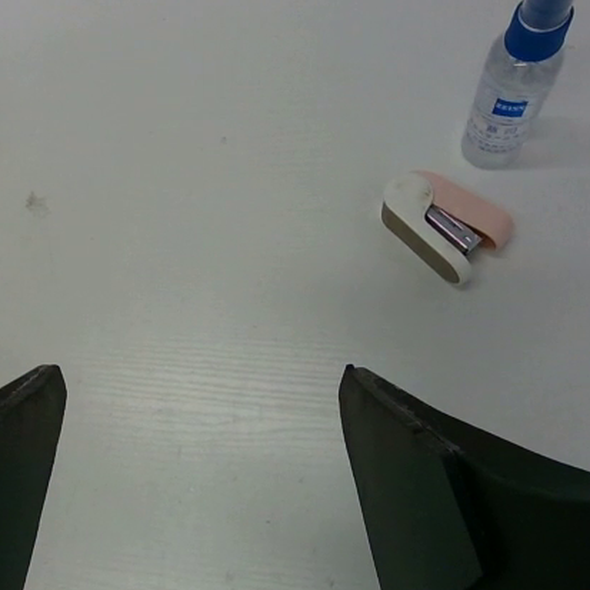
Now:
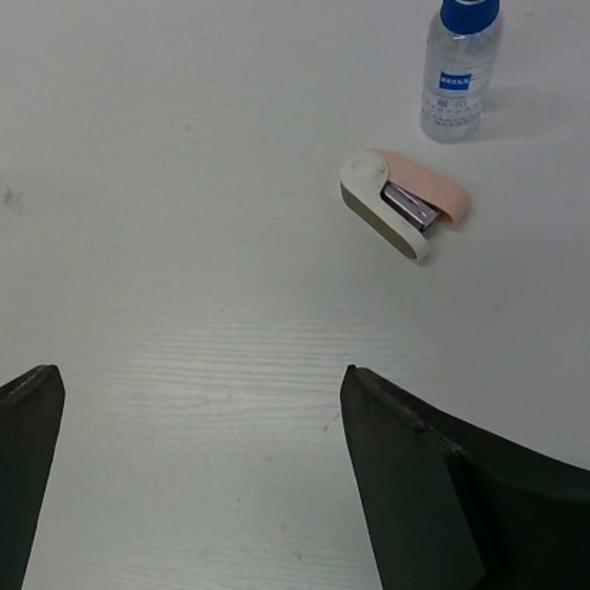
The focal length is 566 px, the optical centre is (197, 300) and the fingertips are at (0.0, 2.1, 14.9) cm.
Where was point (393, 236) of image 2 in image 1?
[435, 259]
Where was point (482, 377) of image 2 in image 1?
[521, 405]
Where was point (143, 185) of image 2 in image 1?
[175, 195]
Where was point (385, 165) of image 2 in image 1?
[429, 187]
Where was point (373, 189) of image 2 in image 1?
[418, 211]
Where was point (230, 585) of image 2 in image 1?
out of view
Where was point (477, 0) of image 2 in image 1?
[546, 29]
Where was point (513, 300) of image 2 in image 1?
[554, 328]
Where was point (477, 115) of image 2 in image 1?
[522, 142]
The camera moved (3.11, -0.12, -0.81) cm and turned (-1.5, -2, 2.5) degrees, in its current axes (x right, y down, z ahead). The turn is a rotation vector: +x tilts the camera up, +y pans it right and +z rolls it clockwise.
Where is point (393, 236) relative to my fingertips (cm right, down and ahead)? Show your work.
Same point in image 1: (435, 259)
Lens distortion: small
With the camera's turn undone = (435, 259) rotated by (1.5, 2, -2.5) degrees = (457, 232)
Disparity in x = 457 - 393 = 64 px
Pixels from centre = 457 - 197 = 260 px
Depth = (focal length × move right - pixels from centre × move ahead) / disparity = (566 × 3.11 - 260 × (-0.81)) / 64 = (1760.26 - (-210.6)) / 64 = 1970.86 / 64 = 30.8 cm
Right of the camera = (x - centre x) × depth / focal length = (393 - 197) × 30.8 / 566 = 10.7 cm
Down from the camera = (y - centre y) × depth / focal length = (236 - 300) × 30.8 / 566 = -3.5 cm
From the fingertips = (right, down, depth) - fingertips = (10.7, -3.5, 30.8) - (0.0, 2.1, 14.9) = (10.7, -5.6, 15.9) cm
Would the fingertips close on that exact spot? no
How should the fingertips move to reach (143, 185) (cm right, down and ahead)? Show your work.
Same point in image 1: (175, 195)
Lens distortion: small
With the camera's turn undone = (175, 195) rotated by (1.5, 2, -2.5) degrees = (190, 180)
Disparity in x = 190 - 143 = 47 px
Pixels from centre = 190 - 197 = -7 px
Depth = (focal length × move right - pixels from centre × move ahead) / disparity = (566 × 3.11 - (-7) × (-0.81)) / 47 = (1760.26 - 5.67) / 47 = 1754.59 / 47 = 37.3 cm
Right of the camera = (x - centre x) × depth / focal length = (143 - 197) × 37.3 / 566 = -3.6 cm
Down from the camera = (y - centre y) × depth / focal length = (185 - 300) × 37.3 / 566 = -7.6 cm
From the fingertips = (right, down, depth) - fingertips = (-3.6, -7.6, 37.3) - (0.0, 2.1, 14.9) = (-3.6, -9.7, 22.4) cm
Would the fingertips close on that exact spot? no
